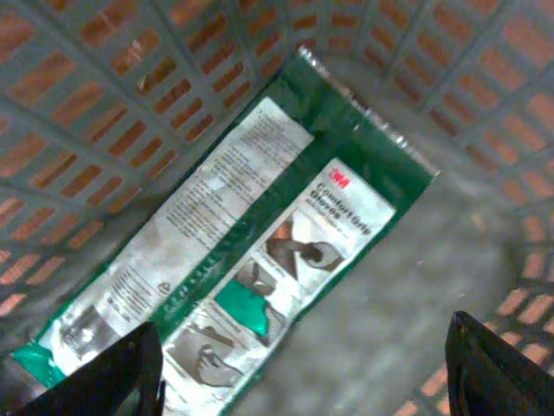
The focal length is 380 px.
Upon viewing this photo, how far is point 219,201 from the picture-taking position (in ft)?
0.895

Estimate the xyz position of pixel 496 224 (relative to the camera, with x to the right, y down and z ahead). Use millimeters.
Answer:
(160, 12, 263)

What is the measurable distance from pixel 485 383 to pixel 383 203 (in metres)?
0.206

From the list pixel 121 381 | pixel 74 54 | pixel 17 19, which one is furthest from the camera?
pixel 74 54

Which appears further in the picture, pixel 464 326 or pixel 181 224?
pixel 181 224

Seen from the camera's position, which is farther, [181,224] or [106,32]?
[181,224]

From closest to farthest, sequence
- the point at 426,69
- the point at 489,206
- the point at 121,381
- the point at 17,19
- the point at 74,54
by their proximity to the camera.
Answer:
the point at 121,381 → the point at 17,19 → the point at 74,54 → the point at 426,69 → the point at 489,206

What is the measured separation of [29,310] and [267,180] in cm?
19.3

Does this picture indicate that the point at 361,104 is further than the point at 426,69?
Yes

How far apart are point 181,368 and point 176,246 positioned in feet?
0.272

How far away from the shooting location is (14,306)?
0.267 meters

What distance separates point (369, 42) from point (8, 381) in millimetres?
343

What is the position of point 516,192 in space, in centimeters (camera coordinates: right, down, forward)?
(16.0, -1.0, 24.2)

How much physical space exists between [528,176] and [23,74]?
0.268 m

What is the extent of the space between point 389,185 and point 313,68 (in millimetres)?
106

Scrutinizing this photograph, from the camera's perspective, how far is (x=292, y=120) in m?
0.282

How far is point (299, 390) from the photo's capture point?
26.4cm

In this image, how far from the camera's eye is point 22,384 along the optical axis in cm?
27.1

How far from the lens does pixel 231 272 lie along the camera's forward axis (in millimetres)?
263

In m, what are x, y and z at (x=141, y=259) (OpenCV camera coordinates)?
(-0.096, 0.036, 0.270)

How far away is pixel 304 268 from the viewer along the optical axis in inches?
10.26

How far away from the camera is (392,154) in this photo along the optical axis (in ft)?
0.899

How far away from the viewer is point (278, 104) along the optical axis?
28.4cm
